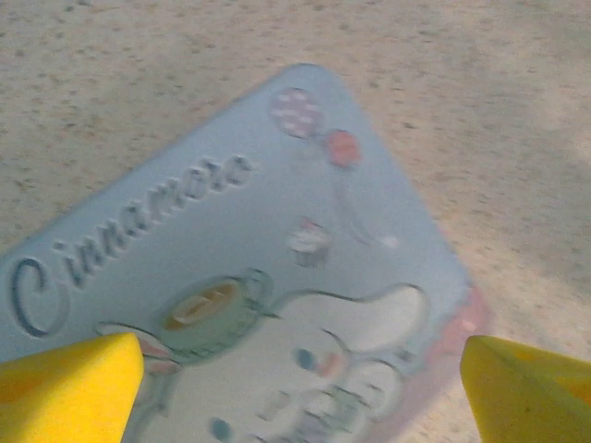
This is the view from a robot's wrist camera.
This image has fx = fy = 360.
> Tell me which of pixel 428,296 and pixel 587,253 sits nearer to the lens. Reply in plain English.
Pixel 428,296 is nearer the lens.
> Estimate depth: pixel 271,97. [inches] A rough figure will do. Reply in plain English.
Its depth is about 5 in.
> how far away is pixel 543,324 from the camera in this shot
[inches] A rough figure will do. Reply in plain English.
Around 9 in.
